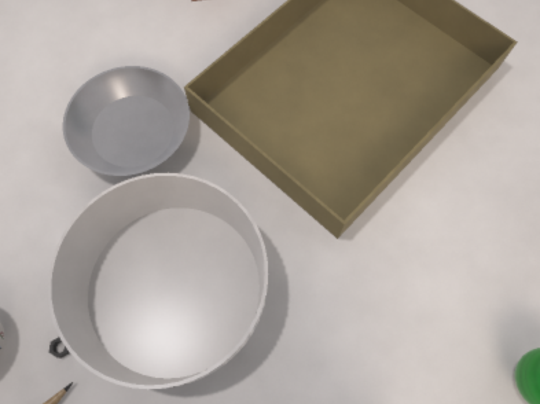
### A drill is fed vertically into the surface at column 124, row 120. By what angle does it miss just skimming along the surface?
90 deg

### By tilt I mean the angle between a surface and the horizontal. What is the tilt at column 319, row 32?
0 deg

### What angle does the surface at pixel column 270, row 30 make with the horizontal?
90 deg

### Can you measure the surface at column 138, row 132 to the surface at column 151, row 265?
4.5 inches

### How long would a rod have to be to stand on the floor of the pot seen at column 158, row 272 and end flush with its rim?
2.0 inches

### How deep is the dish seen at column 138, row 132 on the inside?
0.7 inches

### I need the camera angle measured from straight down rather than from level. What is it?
22 deg

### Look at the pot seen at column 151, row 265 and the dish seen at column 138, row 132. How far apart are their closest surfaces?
0.8 inches

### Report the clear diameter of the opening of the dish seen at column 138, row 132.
3.8 inches

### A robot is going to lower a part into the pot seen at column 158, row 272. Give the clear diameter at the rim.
5.3 inches

